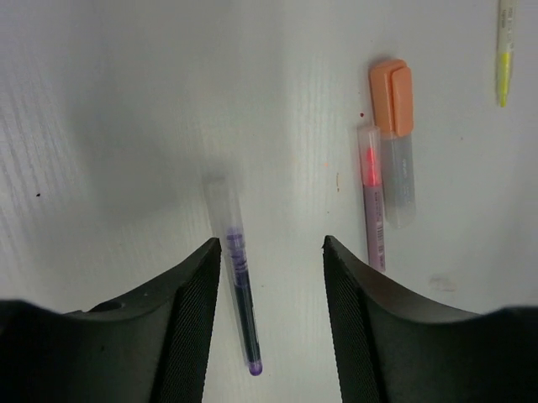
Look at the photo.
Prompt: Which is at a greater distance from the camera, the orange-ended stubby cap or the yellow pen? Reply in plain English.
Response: That would be the yellow pen.

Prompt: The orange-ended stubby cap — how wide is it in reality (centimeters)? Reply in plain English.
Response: Probably around 2.4 cm.

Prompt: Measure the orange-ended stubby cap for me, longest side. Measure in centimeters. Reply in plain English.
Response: 4.3 cm end to end.

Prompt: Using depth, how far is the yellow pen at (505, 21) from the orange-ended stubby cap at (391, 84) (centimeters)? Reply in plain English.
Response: Straight line: 13.2 cm.

